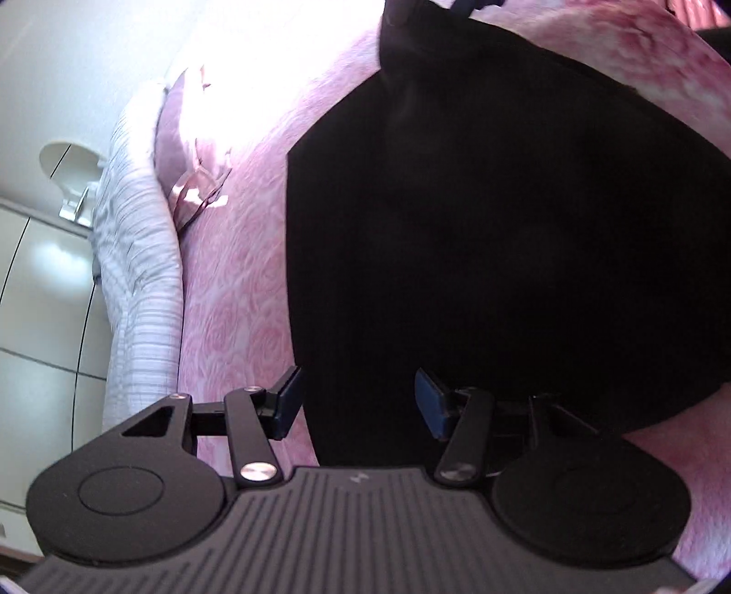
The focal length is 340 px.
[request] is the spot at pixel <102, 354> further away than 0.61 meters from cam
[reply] yes
